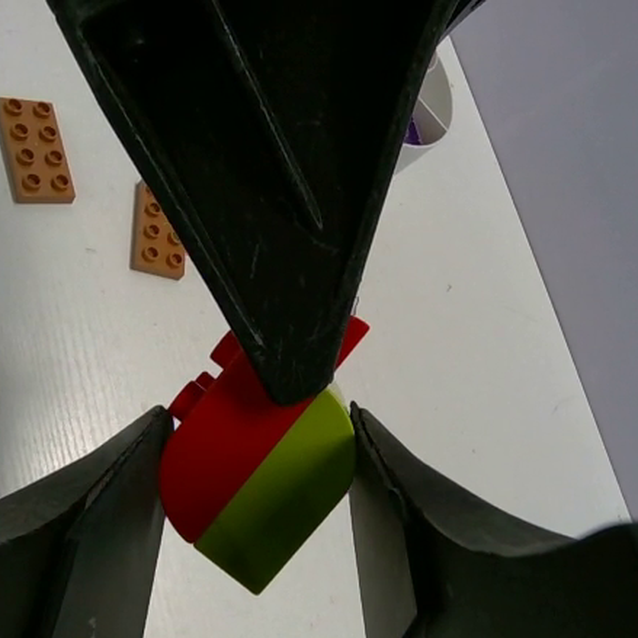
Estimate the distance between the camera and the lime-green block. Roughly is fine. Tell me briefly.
13 cm from the camera.
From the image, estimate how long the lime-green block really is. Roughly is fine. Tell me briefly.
Approximately 4 cm.
